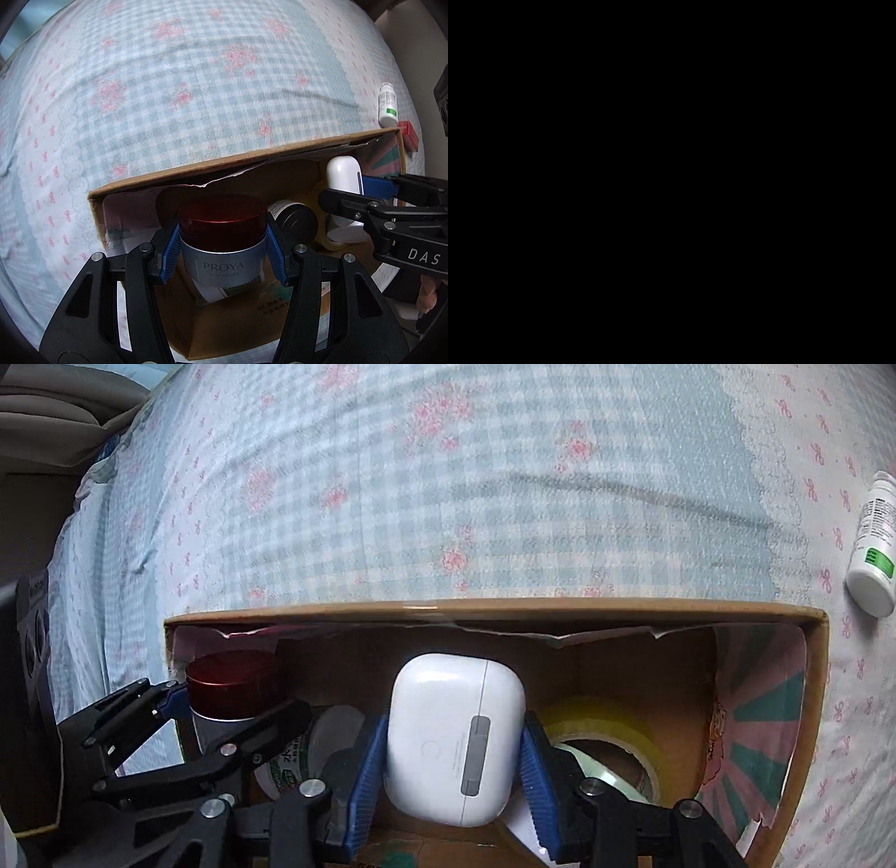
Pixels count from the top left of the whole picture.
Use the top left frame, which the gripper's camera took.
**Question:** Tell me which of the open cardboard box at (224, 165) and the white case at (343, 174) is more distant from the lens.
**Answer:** The white case.

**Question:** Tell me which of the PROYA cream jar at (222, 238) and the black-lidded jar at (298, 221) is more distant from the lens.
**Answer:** The black-lidded jar.

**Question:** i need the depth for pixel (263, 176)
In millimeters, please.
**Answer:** 183 mm.

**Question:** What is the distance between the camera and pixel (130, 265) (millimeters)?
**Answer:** 61 mm.

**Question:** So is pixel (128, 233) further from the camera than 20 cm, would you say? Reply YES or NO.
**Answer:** NO.

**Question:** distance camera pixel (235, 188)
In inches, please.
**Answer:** 7.0 in.

